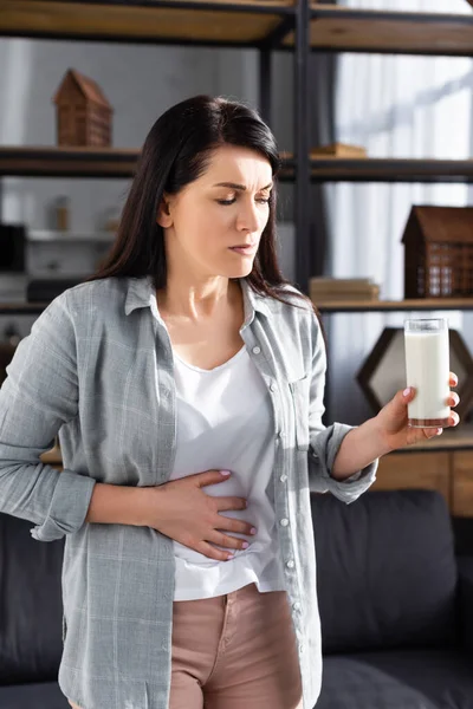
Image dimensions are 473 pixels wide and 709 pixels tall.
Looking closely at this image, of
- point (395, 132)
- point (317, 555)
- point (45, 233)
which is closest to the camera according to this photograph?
point (317, 555)

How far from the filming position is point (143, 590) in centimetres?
122

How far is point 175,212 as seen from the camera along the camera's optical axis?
4.20 feet

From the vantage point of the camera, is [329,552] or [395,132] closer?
[329,552]

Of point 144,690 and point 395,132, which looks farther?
point 395,132

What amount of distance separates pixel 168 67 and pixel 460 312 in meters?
2.53

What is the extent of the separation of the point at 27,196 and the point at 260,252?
153 inches

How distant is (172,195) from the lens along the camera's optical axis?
1.28m

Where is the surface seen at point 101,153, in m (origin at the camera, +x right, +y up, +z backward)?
(-0.37, 0.54, -2.44)

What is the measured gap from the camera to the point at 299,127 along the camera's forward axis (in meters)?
2.48

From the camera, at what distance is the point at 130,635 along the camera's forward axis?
1235 millimetres

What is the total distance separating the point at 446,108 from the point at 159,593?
8.73 ft

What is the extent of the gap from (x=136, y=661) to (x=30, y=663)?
3.54 feet

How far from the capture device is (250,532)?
1272 millimetres

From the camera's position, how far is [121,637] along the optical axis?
1240mm

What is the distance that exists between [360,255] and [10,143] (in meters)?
2.21

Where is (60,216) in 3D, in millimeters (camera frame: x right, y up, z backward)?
(-985, 773, -5062)

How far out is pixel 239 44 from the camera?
2.80 metres

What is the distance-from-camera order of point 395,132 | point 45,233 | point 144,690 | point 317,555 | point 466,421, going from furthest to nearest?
point 45,233, point 395,132, point 466,421, point 317,555, point 144,690

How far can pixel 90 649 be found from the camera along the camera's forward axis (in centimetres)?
125

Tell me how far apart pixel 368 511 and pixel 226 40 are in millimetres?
1474

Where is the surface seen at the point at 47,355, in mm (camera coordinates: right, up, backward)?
(-254, -1, -1214)

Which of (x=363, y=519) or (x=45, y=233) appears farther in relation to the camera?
(x=45, y=233)
